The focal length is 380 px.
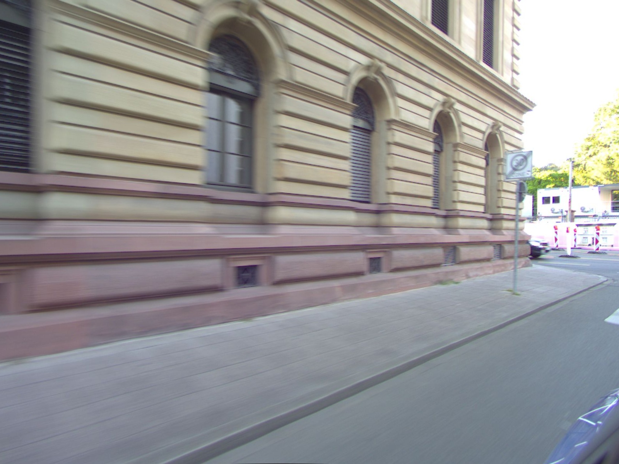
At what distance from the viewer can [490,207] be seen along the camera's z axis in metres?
13.5

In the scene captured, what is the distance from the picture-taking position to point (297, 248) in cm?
651

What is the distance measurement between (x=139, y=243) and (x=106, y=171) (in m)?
0.91

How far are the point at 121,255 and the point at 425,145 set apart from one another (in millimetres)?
7552

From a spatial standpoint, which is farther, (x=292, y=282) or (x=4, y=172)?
(x=292, y=282)

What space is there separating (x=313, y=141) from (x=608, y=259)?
1783cm

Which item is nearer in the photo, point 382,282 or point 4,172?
point 4,172

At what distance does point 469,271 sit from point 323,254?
5.79 meters

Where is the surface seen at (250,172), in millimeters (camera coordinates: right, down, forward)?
(-1025, -998, 6605)

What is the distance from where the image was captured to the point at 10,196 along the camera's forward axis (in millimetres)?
3980

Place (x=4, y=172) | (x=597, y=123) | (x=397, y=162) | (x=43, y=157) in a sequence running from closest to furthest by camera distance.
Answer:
(x=4, y=172) < (x=43, y=157) < (x=397, y=162) < (x=597, y=123)

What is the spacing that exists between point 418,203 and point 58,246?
305 inches

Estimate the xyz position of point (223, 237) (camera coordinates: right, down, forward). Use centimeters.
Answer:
(-121, 7, 528)

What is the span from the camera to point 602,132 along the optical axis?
55.3 meters

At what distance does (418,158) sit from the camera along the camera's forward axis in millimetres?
9431

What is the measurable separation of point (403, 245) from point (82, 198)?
6622 millimetres

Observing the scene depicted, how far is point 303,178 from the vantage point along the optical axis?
6.74 metres

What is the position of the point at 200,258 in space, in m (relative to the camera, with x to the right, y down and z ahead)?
(-1.47, 0.35, 5.12)

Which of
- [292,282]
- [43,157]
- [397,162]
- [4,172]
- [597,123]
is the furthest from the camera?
[597,123]

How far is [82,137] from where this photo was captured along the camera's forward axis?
418 cm

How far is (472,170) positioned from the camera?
11.6 meters

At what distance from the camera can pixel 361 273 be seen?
7.71 meters
